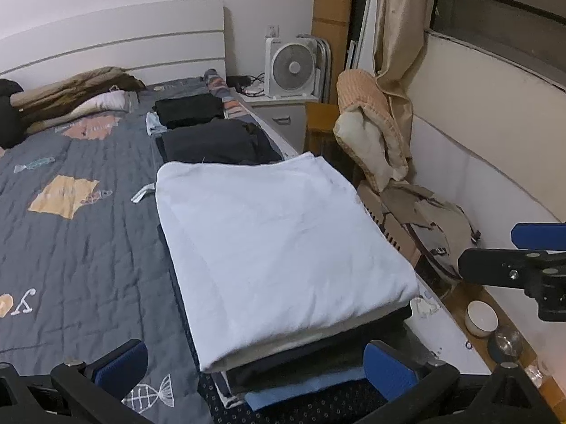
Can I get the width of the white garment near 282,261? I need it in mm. Just about 254 millimeters.
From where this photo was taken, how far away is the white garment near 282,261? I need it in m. 0.373 meters.
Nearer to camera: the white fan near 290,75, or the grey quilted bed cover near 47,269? The grey quilted bed cover sits closer.
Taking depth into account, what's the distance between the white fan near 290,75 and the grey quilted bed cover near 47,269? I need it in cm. Estimated: 150.2 centimeters.
